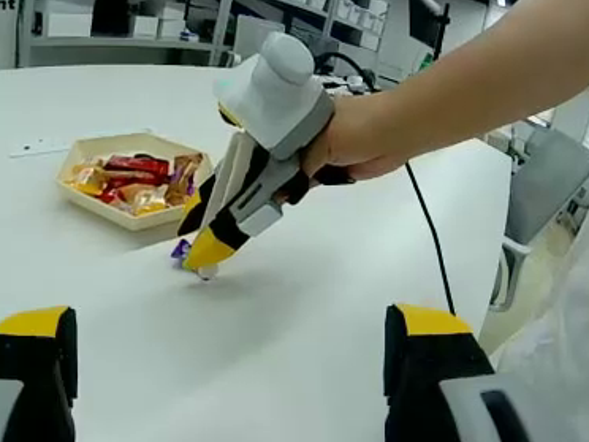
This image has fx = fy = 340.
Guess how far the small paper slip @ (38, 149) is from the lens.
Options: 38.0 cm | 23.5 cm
38.0 cm
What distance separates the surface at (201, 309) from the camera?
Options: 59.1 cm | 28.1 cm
28.1 cm
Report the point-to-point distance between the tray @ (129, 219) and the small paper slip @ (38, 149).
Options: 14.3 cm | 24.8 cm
24.8 cm
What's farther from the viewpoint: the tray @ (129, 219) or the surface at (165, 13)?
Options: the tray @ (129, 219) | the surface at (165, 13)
the surface at (165, 13)
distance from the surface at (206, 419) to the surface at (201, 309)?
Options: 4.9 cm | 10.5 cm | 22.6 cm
10.5 cm
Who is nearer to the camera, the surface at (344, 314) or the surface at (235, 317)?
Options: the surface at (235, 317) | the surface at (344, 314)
the surface at (235, 317)
